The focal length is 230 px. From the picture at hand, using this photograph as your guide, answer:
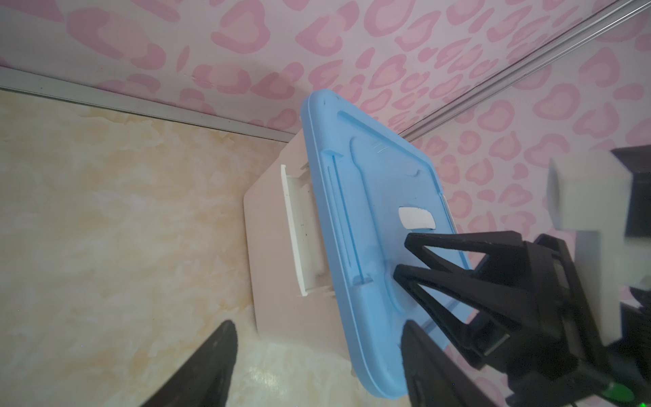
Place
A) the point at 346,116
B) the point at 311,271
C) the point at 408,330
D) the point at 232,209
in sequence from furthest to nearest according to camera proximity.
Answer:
the point at 232,209, the point at 346,116, the point at 311,271, the point at 408,330

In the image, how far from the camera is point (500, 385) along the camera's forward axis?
59.4 cm

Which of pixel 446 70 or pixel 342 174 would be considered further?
pixel 446 70

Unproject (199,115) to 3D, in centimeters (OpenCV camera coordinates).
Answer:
(-17.0, -11.9, 33.1)

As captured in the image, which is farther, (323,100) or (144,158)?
(144,158)

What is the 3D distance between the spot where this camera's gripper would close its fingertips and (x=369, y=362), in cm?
7.2

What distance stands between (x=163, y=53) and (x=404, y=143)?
0.319 meters

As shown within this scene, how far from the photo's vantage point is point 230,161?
33.0 cm

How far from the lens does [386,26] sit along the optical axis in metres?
0.316

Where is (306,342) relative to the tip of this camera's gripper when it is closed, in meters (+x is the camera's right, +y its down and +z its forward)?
(-0.008, 0.060, 0.099)

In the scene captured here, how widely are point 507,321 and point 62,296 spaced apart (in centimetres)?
31.2

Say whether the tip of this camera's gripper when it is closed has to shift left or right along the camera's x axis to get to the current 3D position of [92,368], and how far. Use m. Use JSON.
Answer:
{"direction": "left", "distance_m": 0.173}

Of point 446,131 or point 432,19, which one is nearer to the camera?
point 432,19

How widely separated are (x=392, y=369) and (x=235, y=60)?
0.339m

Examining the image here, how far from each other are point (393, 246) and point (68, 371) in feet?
0.887

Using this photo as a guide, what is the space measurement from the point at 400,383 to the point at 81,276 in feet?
0.846

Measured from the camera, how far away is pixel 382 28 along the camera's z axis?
0.318 m

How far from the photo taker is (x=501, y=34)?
1.343 ft

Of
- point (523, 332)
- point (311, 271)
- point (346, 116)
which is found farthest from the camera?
point (346, 116)

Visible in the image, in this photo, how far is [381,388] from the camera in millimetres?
144

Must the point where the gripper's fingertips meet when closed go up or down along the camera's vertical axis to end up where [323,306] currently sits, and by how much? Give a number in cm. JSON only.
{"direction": "down", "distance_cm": 2.4}

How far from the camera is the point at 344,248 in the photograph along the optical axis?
162mm

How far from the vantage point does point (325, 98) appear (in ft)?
0.664

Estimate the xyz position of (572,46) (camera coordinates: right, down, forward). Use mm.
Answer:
(527, -299, 466)

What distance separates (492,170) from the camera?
0.578 m

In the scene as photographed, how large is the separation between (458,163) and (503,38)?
0.277 meters

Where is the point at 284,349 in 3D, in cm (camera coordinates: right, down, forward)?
(-4.1, 17.7, 29.4)
